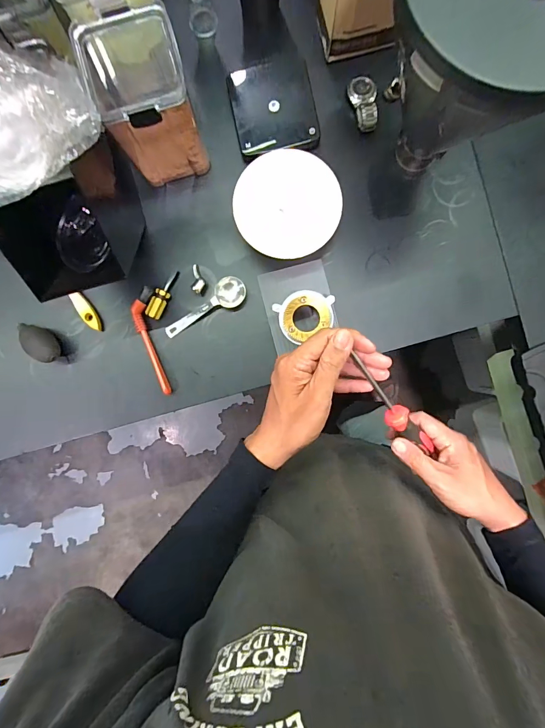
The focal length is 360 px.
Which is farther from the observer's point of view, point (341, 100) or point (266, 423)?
point (341, 100)

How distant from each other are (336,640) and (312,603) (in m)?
0.03

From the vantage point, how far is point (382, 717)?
6.38 inches

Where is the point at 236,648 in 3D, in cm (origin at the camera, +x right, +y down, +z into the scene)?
(-2.2, 16.9, 21.2)

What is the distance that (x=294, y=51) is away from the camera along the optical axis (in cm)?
51.5

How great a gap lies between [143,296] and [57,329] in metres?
0.15

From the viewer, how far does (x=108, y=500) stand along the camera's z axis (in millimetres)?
1499

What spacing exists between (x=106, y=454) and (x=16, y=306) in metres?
1.11

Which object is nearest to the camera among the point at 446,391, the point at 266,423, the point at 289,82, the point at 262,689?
the point at 262,689

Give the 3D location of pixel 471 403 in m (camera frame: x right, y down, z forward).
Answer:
(0.799, 0.160, 1.430)

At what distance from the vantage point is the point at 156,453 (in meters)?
1.49

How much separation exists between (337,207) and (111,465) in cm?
143.6

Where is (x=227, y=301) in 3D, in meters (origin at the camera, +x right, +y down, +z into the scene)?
(-0.066, -0.092, 0.521)

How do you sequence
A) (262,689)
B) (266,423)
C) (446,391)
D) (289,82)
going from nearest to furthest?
(262,689), (266,423), (289,82), (446,391)

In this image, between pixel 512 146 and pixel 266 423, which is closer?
pixel 266 423

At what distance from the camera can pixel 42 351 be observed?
1.667 feet

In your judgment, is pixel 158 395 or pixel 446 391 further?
pixel 446 391

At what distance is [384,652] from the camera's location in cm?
18.9

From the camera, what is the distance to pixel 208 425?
1.49m

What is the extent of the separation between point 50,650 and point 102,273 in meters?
0.36

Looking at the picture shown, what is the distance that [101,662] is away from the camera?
240 mm

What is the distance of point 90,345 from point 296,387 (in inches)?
14.62

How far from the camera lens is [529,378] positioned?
524 mm
